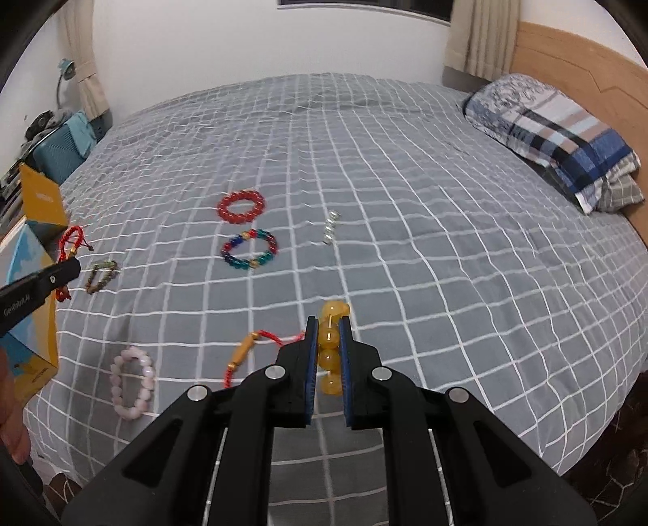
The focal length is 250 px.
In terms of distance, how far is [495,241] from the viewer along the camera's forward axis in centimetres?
28.7

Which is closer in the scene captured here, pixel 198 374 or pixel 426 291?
pixel 198 374

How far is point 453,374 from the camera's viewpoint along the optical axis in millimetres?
187

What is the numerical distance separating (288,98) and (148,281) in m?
0.772

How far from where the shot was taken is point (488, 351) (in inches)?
7.70

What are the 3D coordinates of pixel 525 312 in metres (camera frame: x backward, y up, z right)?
(-0.219, -0.056, 0.223)

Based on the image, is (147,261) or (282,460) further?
(147,261)

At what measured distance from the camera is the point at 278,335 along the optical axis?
214mm

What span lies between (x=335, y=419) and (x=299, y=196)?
0.289 meters

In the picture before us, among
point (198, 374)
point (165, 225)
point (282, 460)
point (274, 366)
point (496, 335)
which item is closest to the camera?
point (274, 366)

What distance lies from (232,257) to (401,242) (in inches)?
7.83

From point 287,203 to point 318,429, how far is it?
28.0cm

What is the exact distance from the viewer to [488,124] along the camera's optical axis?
2.030 ft

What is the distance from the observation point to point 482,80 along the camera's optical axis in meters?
0.808

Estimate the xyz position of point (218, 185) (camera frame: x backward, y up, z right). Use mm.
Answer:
(-387, 137, -194)

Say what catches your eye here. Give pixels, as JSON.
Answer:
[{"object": "teal bag", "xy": [65, 141]}, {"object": "wooden headboard", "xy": [587, 65]}, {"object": "yellow amber bead bracelet", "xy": [330, 336]}, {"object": "plaid pillow", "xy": [558, 137]}]

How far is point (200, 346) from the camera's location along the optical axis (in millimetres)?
201

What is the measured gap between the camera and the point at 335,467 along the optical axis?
0.446ft
